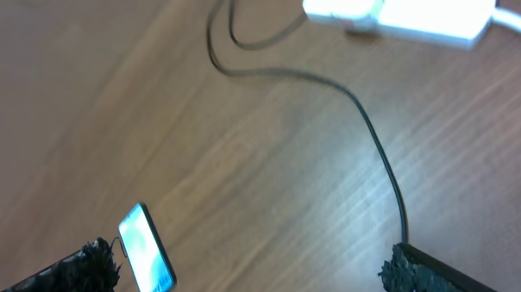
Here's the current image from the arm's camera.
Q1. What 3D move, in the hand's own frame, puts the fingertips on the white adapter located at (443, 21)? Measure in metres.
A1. Go 0.192 m to the right, 0.077 m up and 0.247 m forward.

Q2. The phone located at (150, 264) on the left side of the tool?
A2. yes

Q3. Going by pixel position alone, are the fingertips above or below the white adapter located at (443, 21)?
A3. In the image, the fingertips are below the white adapter located at (443, 21).

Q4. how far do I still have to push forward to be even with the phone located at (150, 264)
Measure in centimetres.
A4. Roughly 26.5 cm.

